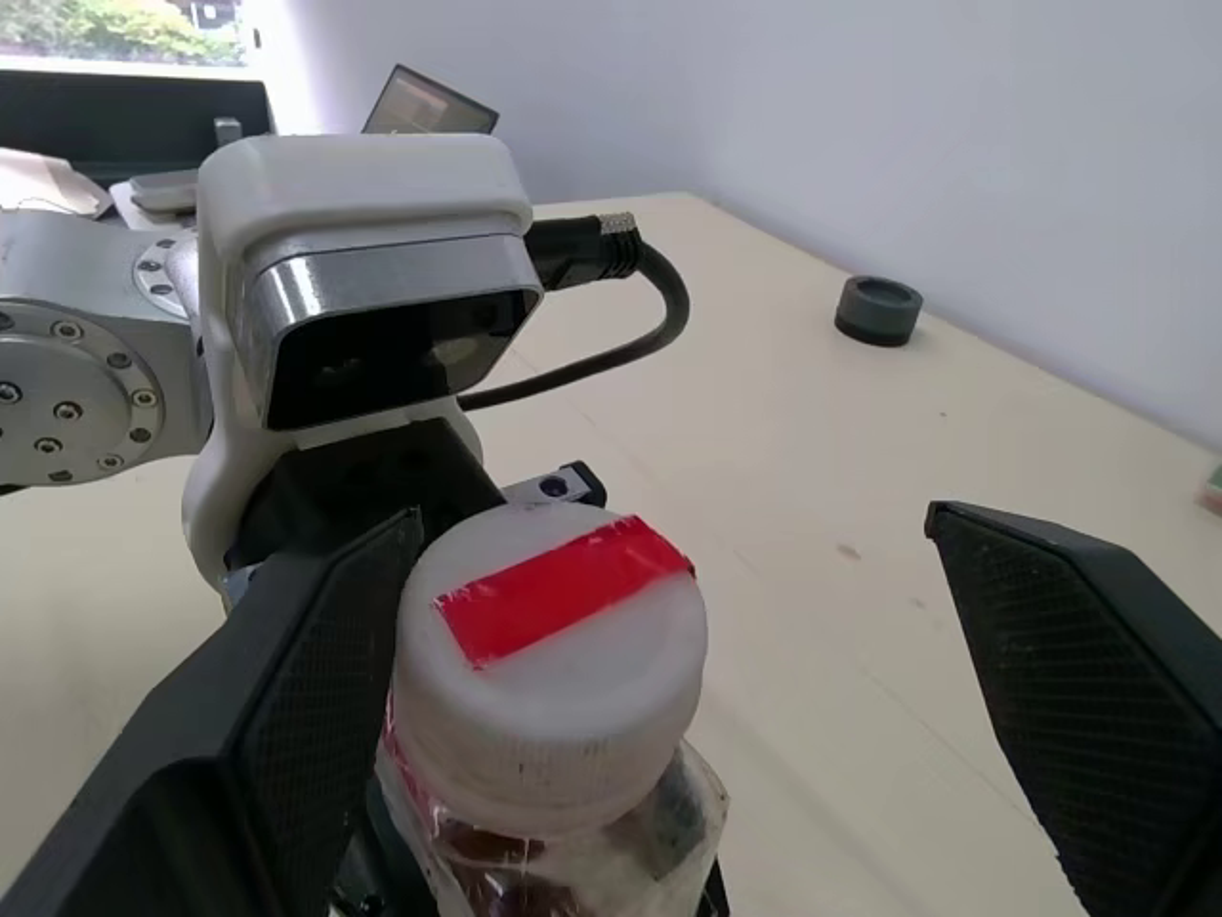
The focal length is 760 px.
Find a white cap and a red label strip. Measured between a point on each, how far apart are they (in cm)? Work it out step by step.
White cap: pixel (545, 744), depth ≈ 8.4 cm
Red label strip: pixel (503, 612), depth ≈ 9.2 cm
Gap in the image plane ≈ 1.4 cm
Depth gap = 9.2 - 8.4 = 0.8 cm
Distance = √(gap in the image plane² + depth gap²) = √(1.4² + 0.8²) = 1.6 cm
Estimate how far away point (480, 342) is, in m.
0.13
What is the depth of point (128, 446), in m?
0.20
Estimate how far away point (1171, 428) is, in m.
0.56
